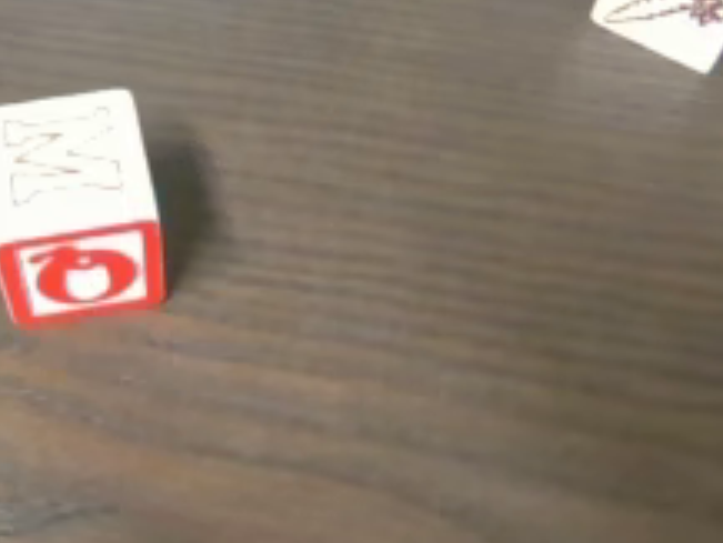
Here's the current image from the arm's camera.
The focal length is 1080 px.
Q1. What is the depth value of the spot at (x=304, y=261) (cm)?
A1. Approximately 22.0 centimetres.

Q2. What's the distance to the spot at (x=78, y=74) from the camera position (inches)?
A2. That's 9.4 inches.

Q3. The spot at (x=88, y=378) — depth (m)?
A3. 0.200 metres or so.

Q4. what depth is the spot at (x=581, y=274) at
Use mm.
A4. Around 226 millimetres.

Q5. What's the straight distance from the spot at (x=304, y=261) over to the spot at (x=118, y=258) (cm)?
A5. They're about 4.2 centimetres apart.

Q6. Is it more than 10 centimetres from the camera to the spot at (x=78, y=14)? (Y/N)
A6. Y

